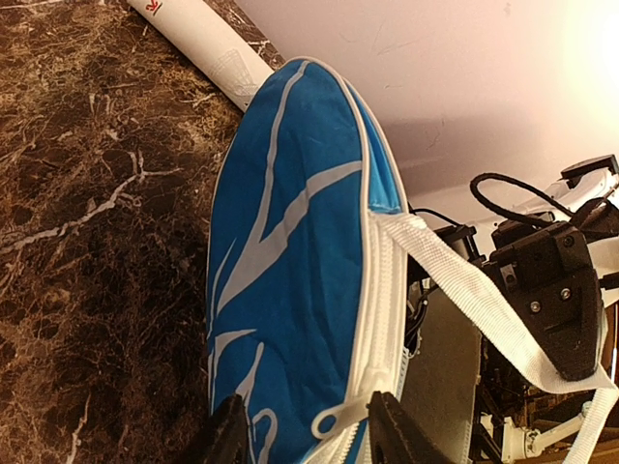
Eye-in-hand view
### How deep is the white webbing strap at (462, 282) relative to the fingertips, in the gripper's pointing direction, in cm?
3.1 cm.

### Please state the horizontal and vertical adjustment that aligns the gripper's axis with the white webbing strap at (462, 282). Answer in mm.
56 mm right and 26 mm up.

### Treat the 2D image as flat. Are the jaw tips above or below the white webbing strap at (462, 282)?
Below.

